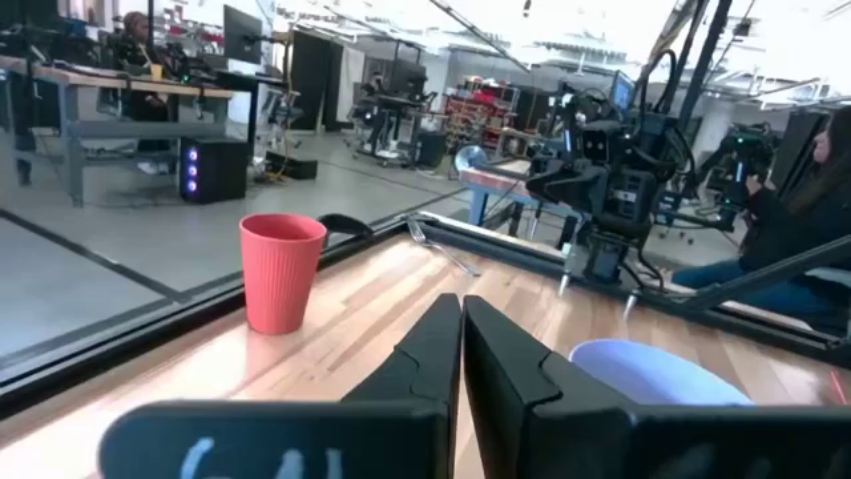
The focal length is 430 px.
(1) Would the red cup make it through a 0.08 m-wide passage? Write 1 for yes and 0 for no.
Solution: 1
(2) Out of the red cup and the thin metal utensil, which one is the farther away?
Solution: The thin metal utensil is the farther one.
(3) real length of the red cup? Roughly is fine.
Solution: 0.12 m.
